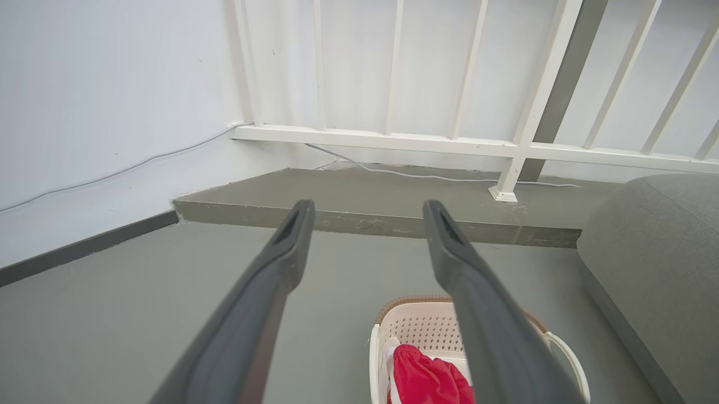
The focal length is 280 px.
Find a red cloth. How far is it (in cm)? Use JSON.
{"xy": [430, 382], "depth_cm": 39.9}
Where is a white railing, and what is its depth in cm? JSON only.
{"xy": [520, 149], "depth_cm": 80.0}
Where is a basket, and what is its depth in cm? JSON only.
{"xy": [418, 317], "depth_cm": 49.8}
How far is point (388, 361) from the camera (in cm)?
43.9
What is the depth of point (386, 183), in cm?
94.7
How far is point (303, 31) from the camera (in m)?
0.78
